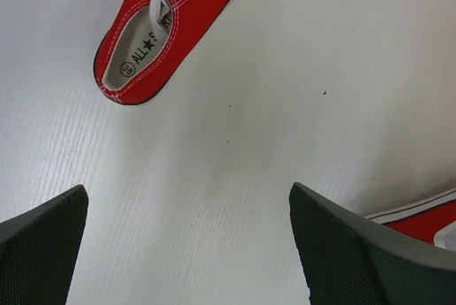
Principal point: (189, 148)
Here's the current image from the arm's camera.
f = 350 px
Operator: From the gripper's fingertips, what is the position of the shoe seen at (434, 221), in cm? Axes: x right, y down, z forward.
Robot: (24.3, 5.3, 18.7)
